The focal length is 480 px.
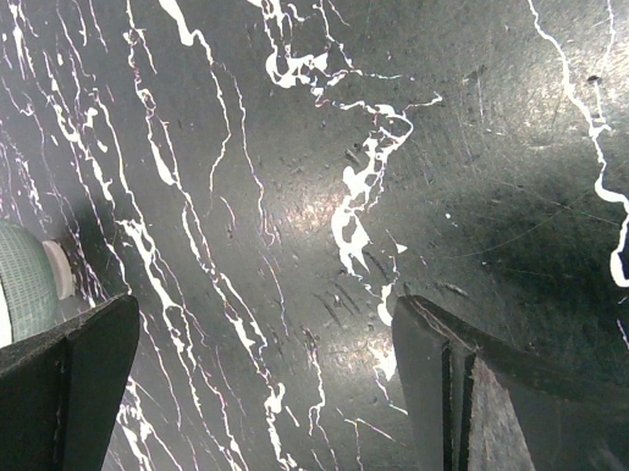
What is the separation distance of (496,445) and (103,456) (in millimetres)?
92

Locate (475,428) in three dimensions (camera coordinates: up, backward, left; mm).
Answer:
(-37, -91, -30)

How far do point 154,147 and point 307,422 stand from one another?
165 millimetres

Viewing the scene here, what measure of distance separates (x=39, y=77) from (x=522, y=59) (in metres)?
0.321

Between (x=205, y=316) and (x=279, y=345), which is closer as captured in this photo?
(x=279, y=345)

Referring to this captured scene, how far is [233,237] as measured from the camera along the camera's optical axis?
23.3 centimetres

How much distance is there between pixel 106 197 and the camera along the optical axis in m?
0.306

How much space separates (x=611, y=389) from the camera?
7.8 cm

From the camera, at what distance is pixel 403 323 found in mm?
140

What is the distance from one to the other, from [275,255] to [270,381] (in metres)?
0.068

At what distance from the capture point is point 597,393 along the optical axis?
0.242ft

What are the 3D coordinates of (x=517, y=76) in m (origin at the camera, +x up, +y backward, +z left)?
(0.045, -0.139, -0.057)

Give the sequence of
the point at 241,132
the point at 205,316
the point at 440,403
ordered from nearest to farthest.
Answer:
1. the point at 440,403
2. the point at 241,132
3. the point at 205,316

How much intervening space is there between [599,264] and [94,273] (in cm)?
31.7

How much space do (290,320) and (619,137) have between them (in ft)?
0.477

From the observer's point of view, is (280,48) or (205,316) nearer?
(280,48)

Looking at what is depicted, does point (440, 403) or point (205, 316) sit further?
point (205, 316)

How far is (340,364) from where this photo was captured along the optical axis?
0.207 metres

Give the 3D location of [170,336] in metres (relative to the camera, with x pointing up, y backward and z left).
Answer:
(-0.063, -0.293, 0.090)

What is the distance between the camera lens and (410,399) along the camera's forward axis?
13.3 cm

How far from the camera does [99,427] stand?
11.1 centimetres

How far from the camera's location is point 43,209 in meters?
0.377

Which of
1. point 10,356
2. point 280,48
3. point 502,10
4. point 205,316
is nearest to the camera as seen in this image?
point 10,356
